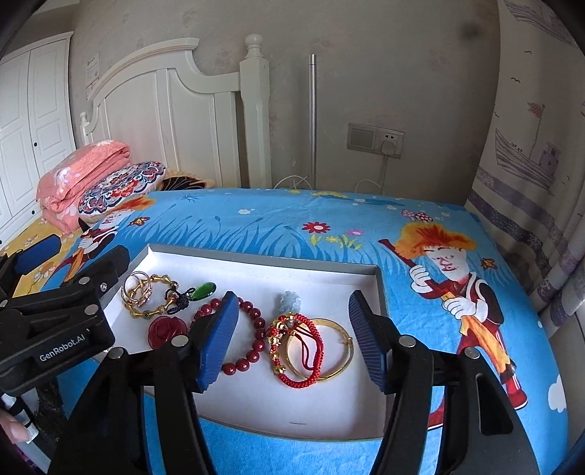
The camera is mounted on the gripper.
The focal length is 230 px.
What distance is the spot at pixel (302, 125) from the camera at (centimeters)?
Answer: 70.5 centimeters
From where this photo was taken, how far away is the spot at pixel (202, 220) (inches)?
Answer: 14.8 inches
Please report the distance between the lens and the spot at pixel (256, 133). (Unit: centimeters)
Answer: 69.9 centimeters
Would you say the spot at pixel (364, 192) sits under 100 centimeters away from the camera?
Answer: yes
